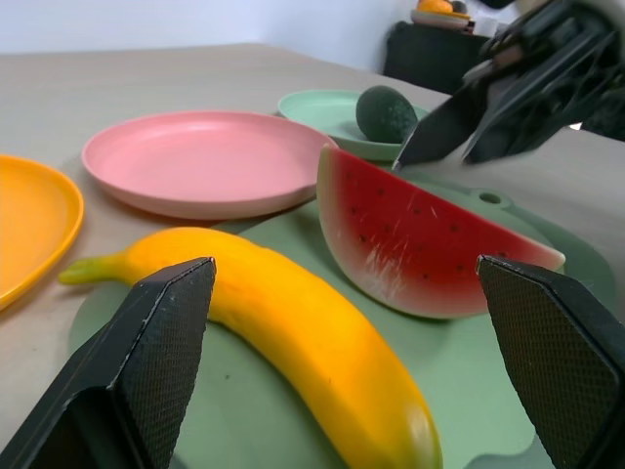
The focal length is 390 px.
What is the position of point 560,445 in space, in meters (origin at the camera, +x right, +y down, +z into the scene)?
(0.043, 0.036, 0.065)

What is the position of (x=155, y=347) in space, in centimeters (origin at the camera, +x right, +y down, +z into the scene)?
(-2.6, 1.8, 6.3)

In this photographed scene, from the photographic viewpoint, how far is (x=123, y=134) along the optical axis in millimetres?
282

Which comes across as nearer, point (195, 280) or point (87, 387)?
point (87, 387)

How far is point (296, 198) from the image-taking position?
221mm

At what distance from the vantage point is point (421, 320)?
14.9cm

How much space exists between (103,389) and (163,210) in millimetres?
162

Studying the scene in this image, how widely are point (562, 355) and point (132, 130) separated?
12.05 inches

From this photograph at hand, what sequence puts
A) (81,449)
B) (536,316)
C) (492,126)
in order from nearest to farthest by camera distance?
(81,449) → (536,316) → (492,126)

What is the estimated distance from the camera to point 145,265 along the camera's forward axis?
0.453ft

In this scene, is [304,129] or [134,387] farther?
[304,129]

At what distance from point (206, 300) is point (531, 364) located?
0.242 ft

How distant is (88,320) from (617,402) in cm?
15.6

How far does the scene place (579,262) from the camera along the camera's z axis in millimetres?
196

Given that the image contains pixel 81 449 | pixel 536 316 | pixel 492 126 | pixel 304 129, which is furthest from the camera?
pixel 304 129

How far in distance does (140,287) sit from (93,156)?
0.675ft

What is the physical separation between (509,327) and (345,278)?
0.323 ft

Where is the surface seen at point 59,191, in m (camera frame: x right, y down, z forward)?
(-0.139, -0.024, 0.209)

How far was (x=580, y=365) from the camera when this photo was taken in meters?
0.060

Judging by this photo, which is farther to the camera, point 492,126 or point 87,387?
point 492,126

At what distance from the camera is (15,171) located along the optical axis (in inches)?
8.74

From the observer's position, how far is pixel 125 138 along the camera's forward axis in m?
0.283

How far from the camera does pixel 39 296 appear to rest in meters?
0.154
